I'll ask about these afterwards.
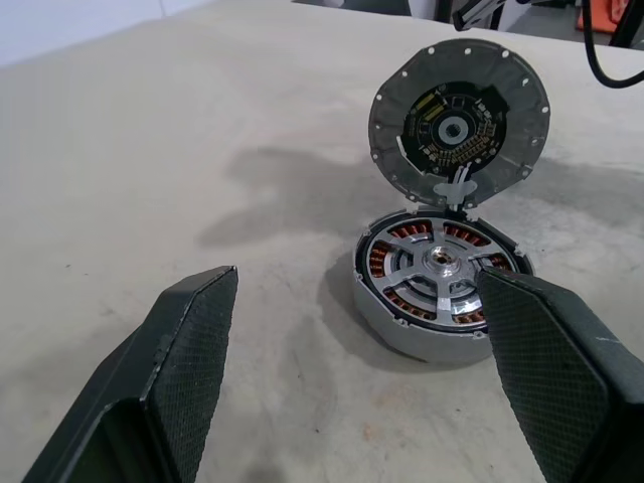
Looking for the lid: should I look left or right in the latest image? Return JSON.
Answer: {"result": "right"}
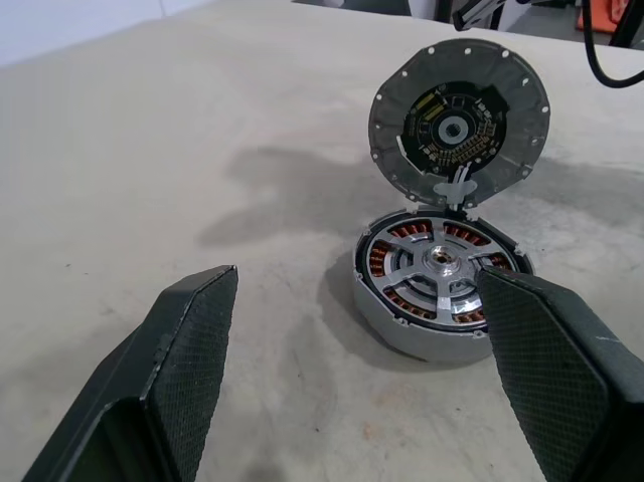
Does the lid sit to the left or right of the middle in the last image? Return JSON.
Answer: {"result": "right"}
